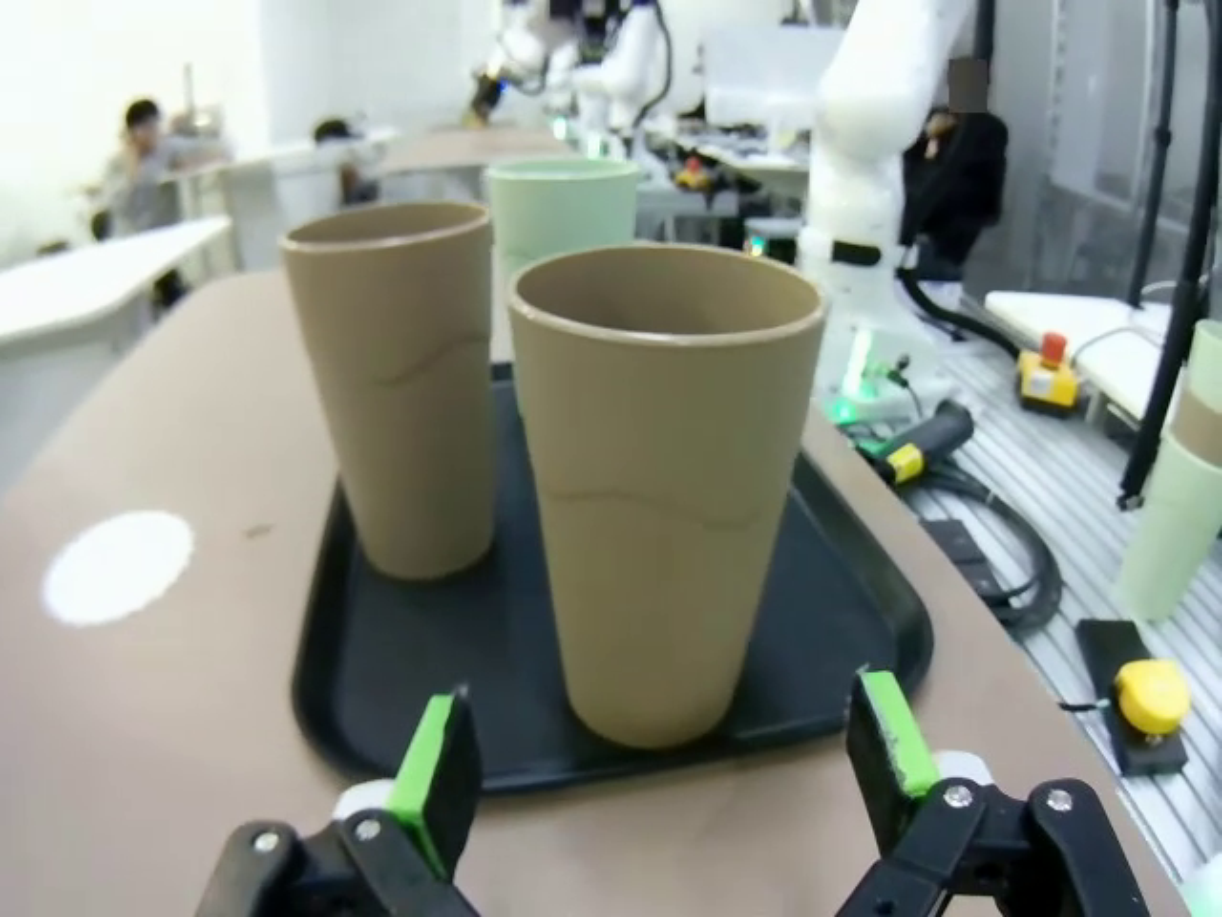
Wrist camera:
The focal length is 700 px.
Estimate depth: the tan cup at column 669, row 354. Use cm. 15.0 centimeters, roughly.
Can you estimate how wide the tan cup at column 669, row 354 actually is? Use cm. Close to 6.9 centimeters.
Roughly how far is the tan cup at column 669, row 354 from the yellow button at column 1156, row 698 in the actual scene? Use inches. roughly 18.2 inches
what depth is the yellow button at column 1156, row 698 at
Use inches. Close to 14.1 inches.
